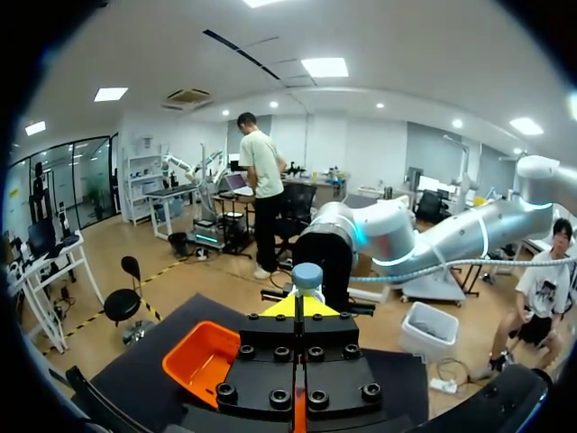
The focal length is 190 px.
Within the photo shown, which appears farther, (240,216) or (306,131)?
(306,131)

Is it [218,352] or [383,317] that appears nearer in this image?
[218,352]

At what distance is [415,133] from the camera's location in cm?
377.3

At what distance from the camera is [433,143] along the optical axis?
3674mm

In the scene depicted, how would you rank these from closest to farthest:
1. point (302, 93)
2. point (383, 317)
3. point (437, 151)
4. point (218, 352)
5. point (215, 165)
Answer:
1. point (218, 352)
2. point (383, 317)
3. point (302, 93)
4. point (437, 151)
5. point (215, 165)

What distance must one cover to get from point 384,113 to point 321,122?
1.606 meters

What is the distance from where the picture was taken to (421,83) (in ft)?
5.978

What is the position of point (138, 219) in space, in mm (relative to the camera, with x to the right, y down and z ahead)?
(-3534, -130, 3168)

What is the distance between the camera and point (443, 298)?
4.536ft

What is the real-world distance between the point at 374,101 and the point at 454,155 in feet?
9.007

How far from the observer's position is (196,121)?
435.1cm

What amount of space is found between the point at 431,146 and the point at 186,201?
21.430ft

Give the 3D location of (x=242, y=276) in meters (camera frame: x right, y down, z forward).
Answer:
(-0.575, 0.538, 1.917)

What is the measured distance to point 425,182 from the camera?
3793 millimetres

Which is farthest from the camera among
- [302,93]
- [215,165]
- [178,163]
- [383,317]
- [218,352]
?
[215,165]

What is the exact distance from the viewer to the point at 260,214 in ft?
5.718

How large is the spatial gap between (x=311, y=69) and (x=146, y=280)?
3.446 meters

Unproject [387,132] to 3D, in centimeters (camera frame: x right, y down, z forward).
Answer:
(224.2, -233.5, 400.6)

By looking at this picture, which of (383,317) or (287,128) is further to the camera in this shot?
(287,128)

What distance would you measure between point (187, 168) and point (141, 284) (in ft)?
5.134

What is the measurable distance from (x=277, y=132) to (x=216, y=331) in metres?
5.419

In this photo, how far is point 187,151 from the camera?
4.328 meters

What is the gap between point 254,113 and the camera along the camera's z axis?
4.529 m
